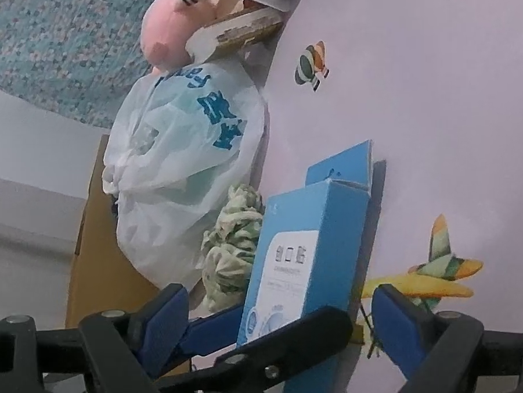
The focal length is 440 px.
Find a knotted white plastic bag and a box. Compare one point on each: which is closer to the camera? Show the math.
Knotted white plastic bag: at (186, 134), depth ≈ 32.9 cm
Box: at (312, 228), depth ≈ 18.0 cm
Compare the depths: 18.0 < 32.9
Closer: box
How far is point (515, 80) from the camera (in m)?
0.14
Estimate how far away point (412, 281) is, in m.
0.16
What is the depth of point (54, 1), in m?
1.72
